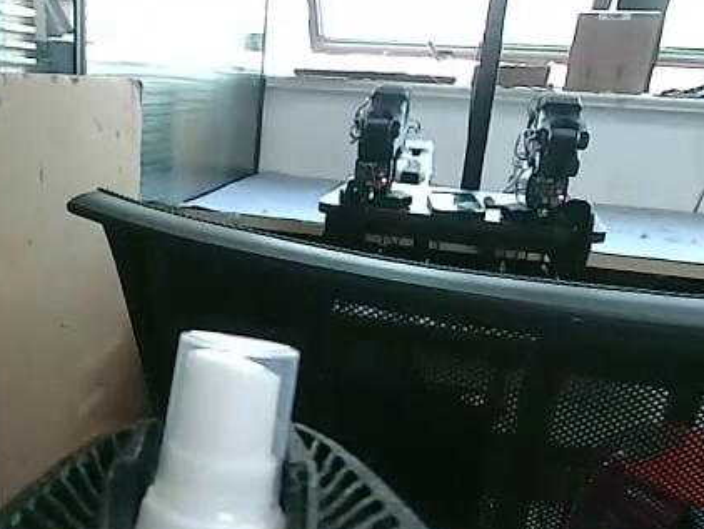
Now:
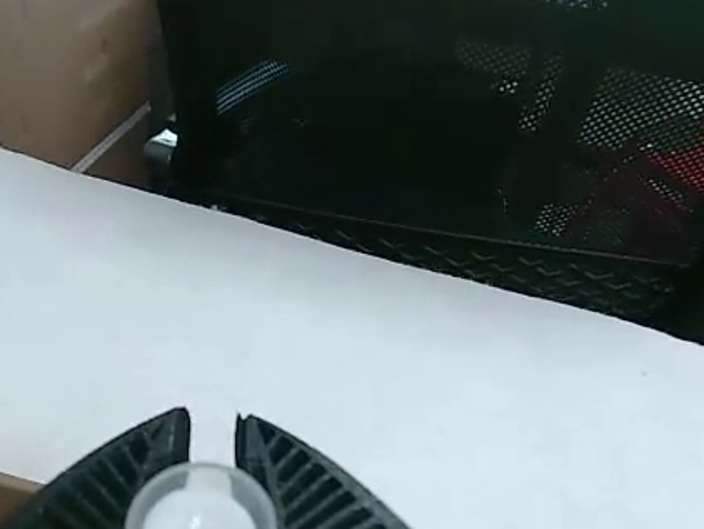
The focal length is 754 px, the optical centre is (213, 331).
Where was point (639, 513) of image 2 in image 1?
out of view
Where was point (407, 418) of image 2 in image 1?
out of view
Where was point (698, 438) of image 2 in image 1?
out of view
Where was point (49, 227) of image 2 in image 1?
out of view
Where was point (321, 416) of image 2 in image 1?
out of view
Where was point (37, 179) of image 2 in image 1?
out of view
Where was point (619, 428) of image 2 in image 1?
out of view
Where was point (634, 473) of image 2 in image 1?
out of view
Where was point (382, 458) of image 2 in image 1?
out of view
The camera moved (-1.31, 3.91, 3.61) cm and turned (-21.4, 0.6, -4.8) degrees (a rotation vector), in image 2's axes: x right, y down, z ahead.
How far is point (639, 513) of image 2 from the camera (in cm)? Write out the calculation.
In image 1: out of view, so can't triangulate
Depth by eye ≈ 31.5 cm
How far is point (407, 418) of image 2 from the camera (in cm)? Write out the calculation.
In image 1: out of view, so can't triangulate
Depth by eye ≈ 34.6 cm
